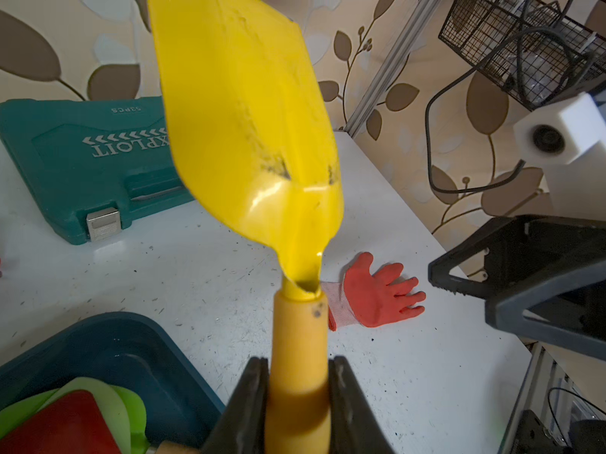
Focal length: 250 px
(1) Does the gap between the lens and the yellow shovel at x=250, y=137 exceed 3 cm? True or false?
Solution: true
(2) Camera distance of pixel x=430, y=435?
Solution: Depth: 35.1 cm.
(3) Checking: how far is pixel x=332, y=416 from my camera right now?
Solution: I'd estimate 7.4 cm.
(4) From where the camera sits, does pixel x=1, y=220 lie nearer than pixel x=354, y=94? True or false?
Solution: true
